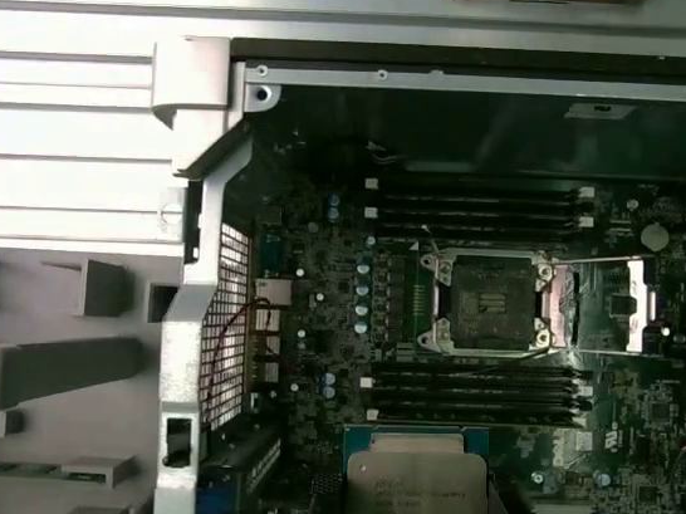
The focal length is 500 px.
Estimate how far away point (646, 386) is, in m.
0.353
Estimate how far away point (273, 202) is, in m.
0.347
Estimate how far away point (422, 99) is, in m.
0.222
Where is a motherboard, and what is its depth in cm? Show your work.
Position in the image: (518, 311)
Opposite edges: (254, 350), (683, 365)
Apparent size = sqrt((683 - 254)^2 + (365 - 350)^2) = 429 px
Actual size ≈ 30.1 cm
Distance = focal length * actual size / apparent size = 500 * 30.1 / 429 = 35.1 cm
